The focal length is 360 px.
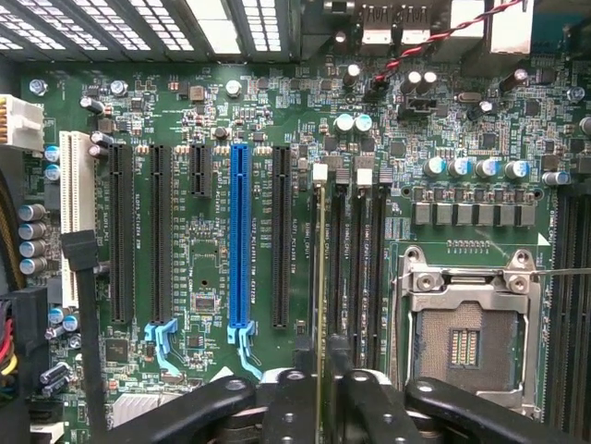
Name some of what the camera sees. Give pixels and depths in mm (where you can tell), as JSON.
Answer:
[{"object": "ram", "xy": [319, 277]}, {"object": "CPU socket", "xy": [466, 342], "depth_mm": 187}, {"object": "motherboard", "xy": [211, 110], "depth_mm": 185}]

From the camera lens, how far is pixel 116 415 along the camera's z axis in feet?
0.60

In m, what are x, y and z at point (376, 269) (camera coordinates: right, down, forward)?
(0.042, 0.022, 0.186)

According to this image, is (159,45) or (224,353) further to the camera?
(224,353)

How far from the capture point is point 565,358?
0.611ft

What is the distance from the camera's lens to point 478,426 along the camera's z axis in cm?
8.1

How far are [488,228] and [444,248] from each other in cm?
2.4

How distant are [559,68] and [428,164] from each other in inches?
3.28

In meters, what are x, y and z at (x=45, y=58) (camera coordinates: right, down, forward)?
(-0.126, -0.085, 0.182)

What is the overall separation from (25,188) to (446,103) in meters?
0.22

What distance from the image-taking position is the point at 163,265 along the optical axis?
0.602 ft

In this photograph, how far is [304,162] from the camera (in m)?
0.18

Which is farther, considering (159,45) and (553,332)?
(553,332)

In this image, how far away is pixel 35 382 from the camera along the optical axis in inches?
7.22

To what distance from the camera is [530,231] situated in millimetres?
185

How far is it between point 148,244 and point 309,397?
0.428ft

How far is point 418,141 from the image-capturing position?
18.4cm
